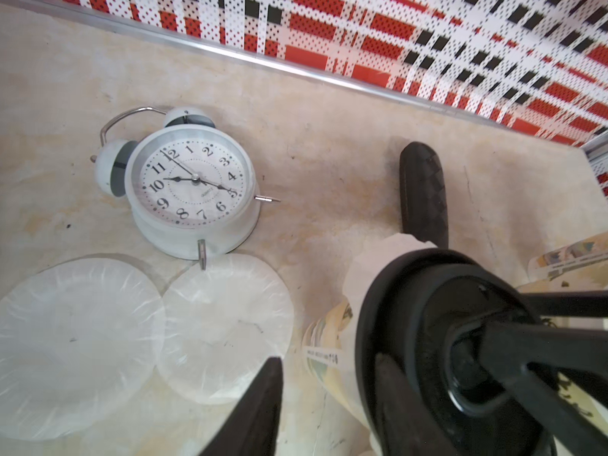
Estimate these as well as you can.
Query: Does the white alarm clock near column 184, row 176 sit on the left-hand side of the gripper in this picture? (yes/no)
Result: Yes
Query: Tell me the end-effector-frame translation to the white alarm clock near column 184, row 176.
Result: Left 5.0 in, up 0.8 in, forward 6.4 in
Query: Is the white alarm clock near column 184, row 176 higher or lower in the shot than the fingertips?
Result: Higher
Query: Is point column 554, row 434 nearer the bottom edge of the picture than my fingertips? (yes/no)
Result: Yes
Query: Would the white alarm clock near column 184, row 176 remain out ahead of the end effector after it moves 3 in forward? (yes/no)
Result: Yes
